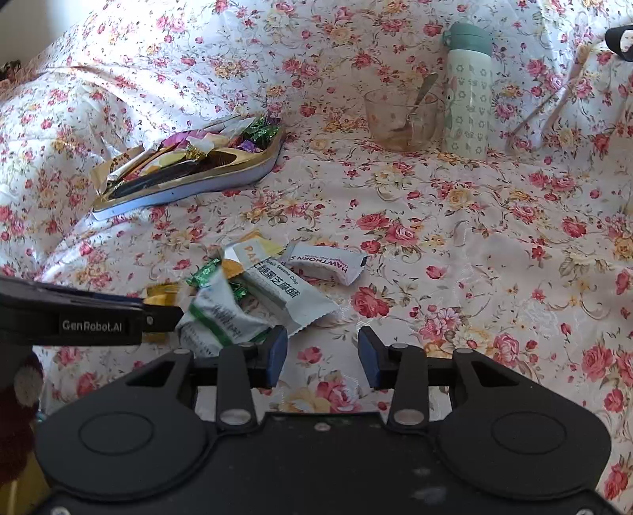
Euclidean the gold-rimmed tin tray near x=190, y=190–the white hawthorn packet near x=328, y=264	22.3 centimetres.
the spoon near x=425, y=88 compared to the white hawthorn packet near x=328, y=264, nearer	The white hawthorn packet.
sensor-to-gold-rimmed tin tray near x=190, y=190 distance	33.0 centimetres.
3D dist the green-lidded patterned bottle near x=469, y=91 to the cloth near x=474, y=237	21.6 centimetres.
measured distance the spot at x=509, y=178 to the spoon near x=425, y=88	14.0 centimetres.
